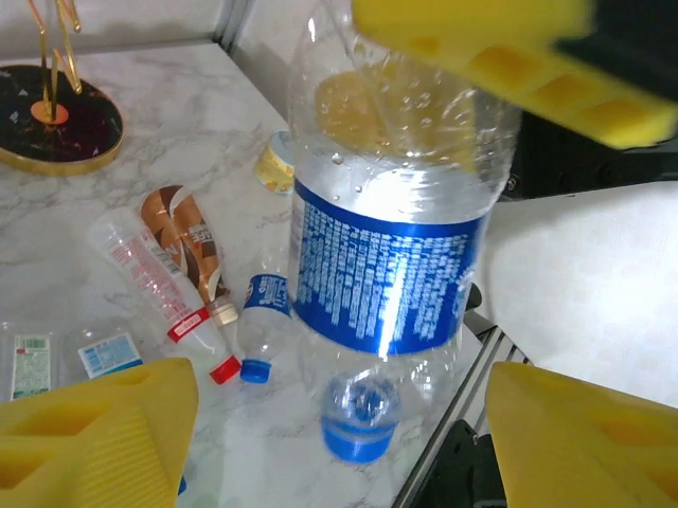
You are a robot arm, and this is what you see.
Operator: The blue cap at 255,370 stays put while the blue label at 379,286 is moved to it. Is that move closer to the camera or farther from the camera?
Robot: farther
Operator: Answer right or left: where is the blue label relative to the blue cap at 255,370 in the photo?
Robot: right
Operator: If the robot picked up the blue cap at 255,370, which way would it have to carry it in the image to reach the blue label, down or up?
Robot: up
